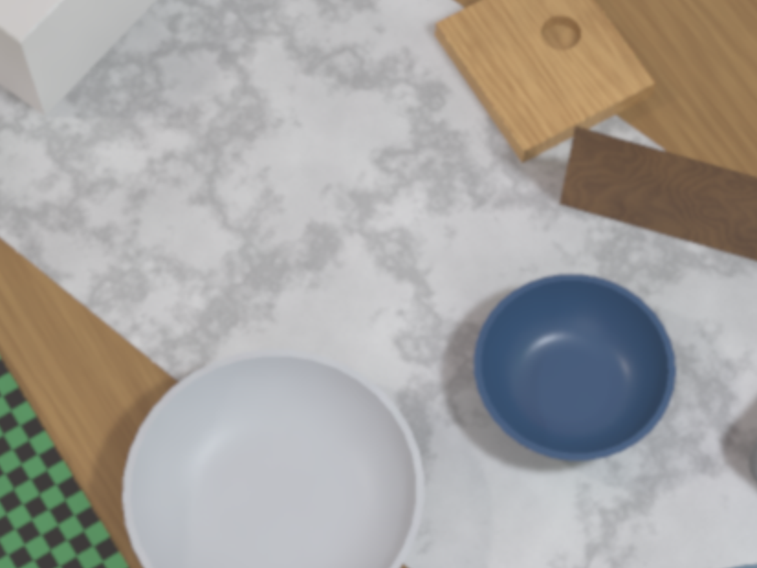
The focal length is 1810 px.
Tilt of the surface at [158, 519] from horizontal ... 44 degrees
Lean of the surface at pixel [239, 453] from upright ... 89 degrees
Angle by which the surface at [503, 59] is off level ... 0 degrees
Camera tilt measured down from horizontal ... 65 degrees
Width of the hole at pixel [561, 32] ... 0.02 m
